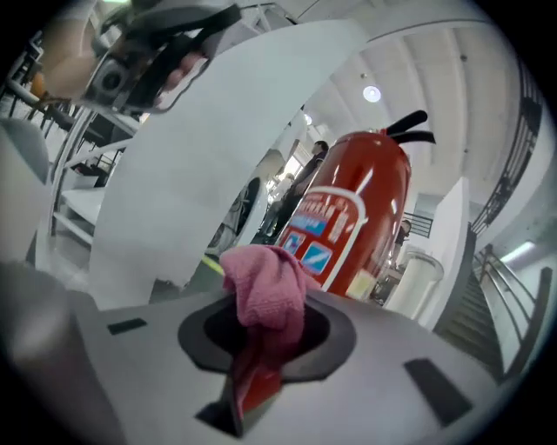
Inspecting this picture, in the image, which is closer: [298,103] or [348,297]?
[348,297]

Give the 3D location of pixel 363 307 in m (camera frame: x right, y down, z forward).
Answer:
(0.052, 0.051, 0.061)

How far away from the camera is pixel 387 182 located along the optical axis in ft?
0.313

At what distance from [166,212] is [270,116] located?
31.0 centimetres

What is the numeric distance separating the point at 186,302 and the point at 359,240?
5.01 inches

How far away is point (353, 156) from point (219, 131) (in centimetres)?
24.6

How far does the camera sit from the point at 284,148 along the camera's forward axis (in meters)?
1.130

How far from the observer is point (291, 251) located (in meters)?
0.114

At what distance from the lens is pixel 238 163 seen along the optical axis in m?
0.264

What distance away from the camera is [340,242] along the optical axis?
9.4 centimetres

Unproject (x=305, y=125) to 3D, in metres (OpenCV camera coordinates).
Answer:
(0.335, -1.075, 1.255)

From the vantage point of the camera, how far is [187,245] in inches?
9.95

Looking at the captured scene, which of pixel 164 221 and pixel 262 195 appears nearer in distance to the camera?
pixel 164 221

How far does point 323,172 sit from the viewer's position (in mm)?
137

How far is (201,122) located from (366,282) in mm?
338

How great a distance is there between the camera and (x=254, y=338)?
7.3cm

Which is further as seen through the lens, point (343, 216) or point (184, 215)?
point (184, 215)

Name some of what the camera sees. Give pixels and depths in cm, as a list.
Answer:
- extinguisher (360, 209): 9.6 cm
- bunched cloth (264, 288): 7.4 cm
